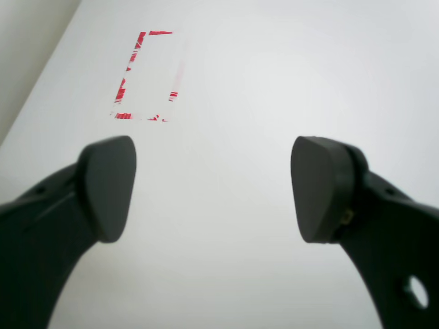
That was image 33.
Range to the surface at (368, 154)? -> 232 mm
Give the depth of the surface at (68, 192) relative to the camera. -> 72 mm
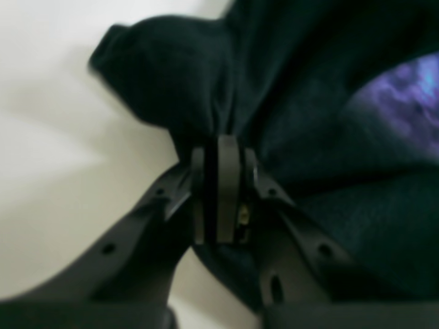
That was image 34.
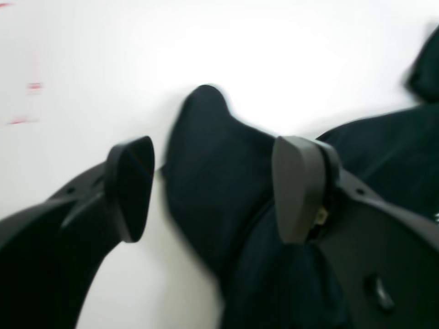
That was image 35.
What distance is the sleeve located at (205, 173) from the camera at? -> 234 mm
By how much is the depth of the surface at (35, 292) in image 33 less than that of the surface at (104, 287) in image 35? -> 160 mm
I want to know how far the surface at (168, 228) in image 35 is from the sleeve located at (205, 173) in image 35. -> 63 mm
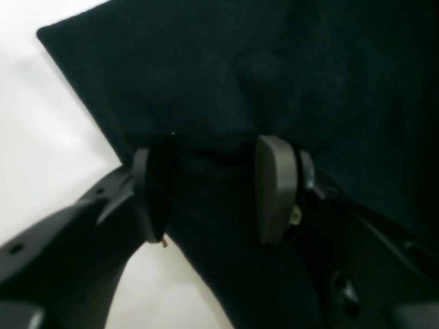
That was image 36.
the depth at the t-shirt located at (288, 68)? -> 113 mm
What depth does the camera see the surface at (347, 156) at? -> 122 mm
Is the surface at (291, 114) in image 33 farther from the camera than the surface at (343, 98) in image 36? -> yes
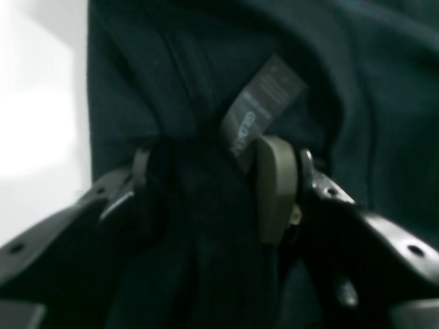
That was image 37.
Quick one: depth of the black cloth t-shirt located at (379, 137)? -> 126 mm
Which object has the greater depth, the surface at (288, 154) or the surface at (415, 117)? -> the surface at (415, 117)
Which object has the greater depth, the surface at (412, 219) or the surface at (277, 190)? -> the surface at (412, 219)
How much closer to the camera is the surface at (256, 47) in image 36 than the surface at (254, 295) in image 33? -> 94 mm
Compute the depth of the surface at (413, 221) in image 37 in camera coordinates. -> 131 mm
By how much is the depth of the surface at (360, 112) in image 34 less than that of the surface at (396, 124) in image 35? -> 101 mm
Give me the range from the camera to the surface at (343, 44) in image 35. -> 278 mm
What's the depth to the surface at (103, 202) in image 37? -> 75 mm
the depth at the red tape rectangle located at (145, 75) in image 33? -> 336 mm
